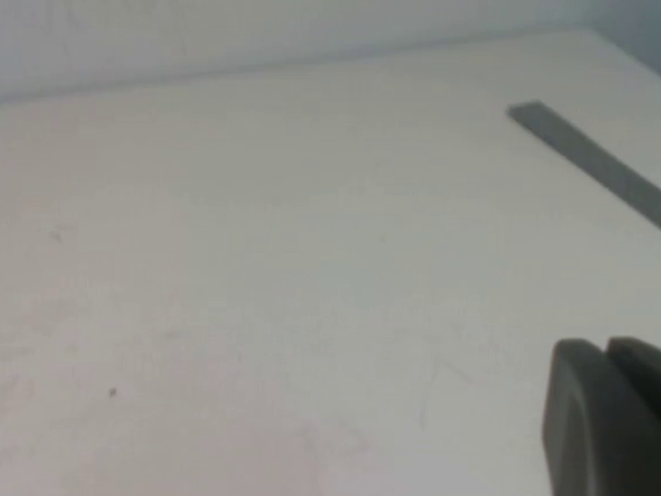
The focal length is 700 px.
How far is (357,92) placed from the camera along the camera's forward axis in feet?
2.05

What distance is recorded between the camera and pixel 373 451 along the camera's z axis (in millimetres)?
316

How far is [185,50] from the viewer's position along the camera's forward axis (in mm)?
602

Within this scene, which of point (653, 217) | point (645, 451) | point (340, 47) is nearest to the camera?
point (645, 451)

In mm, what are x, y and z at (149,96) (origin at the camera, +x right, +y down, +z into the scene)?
(-160, -134, 632)

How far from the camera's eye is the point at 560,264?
1.392 feet

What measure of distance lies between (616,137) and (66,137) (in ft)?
1.44

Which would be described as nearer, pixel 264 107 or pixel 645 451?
pixel 645 451

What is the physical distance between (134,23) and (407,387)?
1.300 ft

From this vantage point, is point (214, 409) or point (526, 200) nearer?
point (214, 409)

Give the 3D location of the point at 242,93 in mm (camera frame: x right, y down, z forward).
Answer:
(-78, -137, 630)

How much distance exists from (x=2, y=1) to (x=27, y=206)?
0.17 m

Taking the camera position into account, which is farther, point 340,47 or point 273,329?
point 340,47

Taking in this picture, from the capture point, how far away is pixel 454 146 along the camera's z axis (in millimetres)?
546

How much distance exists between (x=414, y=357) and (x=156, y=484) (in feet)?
0.46

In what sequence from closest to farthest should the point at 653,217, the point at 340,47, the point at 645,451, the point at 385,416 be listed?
the point at 645,451 < the point at 385,416 < the point at 653,217 < the point at 340,47

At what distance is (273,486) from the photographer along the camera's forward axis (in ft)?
1.00

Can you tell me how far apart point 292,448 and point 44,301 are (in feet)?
0.65

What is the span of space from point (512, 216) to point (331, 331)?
0.525ft

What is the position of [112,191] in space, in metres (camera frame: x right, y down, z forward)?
(-0.160, -0.042, 0.521)

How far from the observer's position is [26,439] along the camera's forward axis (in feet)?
1.09

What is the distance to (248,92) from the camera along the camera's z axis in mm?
631

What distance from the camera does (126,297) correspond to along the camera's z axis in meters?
0.42
